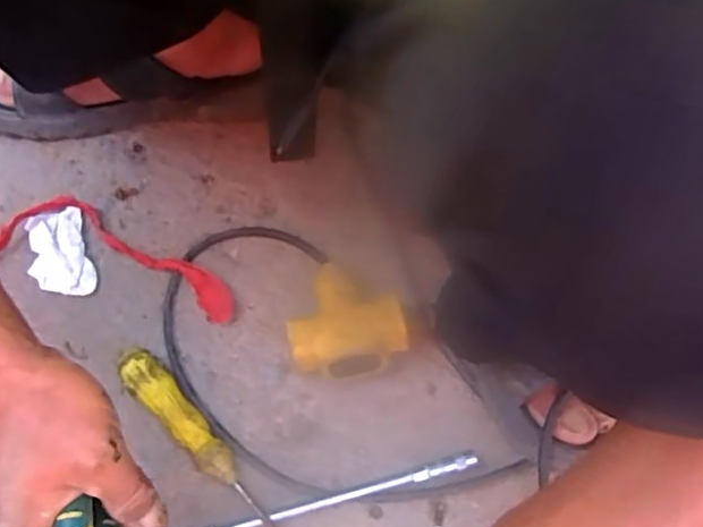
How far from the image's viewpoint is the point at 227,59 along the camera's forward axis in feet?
1.87

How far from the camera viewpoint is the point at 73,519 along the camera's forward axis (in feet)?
0.99

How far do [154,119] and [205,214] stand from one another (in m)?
0.11

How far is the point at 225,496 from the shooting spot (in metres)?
0.46

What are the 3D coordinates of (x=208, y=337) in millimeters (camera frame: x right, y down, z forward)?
(-114, 59, 513)

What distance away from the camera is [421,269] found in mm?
553

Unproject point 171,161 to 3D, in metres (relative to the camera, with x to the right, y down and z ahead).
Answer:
(-0.160, -0.086, 0.588)

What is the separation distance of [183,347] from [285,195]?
0.513ft

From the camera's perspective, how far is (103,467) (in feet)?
1.00

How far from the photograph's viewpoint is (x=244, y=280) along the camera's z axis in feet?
1.77

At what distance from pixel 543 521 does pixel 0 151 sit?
0.53 meters

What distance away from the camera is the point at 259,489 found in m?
0.45

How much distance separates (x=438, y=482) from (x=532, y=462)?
69 mm

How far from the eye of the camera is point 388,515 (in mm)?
467

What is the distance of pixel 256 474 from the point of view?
0.46 meters

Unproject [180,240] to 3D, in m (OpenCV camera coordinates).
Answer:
(-0.143, -0.017, 0.548)

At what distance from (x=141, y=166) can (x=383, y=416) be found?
29.9 centimetres
